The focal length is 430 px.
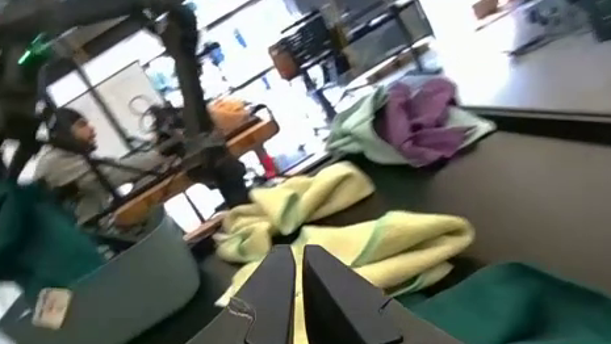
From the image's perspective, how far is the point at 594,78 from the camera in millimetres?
2655

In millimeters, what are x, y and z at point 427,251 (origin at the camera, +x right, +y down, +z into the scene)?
(107, 71, 385)

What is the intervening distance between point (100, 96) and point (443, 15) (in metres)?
3.42

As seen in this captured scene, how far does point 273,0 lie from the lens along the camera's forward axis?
4.20 meters

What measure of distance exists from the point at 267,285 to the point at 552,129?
0.54 m

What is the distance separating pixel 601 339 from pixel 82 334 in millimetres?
561

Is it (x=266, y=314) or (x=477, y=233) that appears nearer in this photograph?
(x=266, y=314)

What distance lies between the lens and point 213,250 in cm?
74.4

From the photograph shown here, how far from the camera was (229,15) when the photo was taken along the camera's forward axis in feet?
13.52

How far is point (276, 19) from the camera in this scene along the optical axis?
166.41 inches

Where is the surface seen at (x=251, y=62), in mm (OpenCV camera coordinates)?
(-534, -1063, 4201)

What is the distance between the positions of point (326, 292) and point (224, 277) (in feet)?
1.85

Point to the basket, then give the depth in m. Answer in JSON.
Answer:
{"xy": [109, 305], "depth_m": 0.537}

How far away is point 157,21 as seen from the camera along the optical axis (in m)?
0.74

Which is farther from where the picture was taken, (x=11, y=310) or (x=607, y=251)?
(x=11, y=310)

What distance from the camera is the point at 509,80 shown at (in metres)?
3.35

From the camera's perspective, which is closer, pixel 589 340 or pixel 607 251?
pixel 589 340

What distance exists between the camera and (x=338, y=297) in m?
0.08
